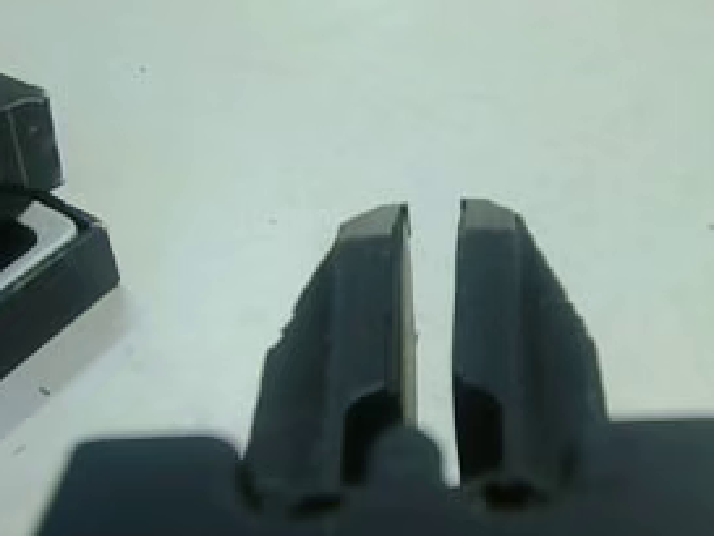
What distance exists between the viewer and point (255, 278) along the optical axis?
212 millimetres

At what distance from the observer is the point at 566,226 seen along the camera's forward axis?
231mm

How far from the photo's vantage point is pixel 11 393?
0.606ft

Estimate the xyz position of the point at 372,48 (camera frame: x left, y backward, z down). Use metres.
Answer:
(-0.006, -0.295, -0.084)

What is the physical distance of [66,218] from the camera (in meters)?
0.19

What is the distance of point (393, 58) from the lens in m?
0.29

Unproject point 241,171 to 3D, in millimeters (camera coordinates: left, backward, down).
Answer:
(35, -243, -30)

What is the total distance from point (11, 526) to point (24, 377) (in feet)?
0.12

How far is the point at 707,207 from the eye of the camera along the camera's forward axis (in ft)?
0.78

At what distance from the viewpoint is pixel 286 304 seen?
20.6cm

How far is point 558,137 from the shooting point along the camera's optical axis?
26.2 cm

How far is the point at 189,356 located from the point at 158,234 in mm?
45

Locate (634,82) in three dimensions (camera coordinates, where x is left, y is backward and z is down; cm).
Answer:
(-10.6, -28.8, -7.1)

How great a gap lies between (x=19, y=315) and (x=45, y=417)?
2.4 centimetres

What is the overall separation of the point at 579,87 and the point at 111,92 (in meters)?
0.17

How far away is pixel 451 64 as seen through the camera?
290 mm

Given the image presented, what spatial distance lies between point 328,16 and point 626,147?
5.13 inches

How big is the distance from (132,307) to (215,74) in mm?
109
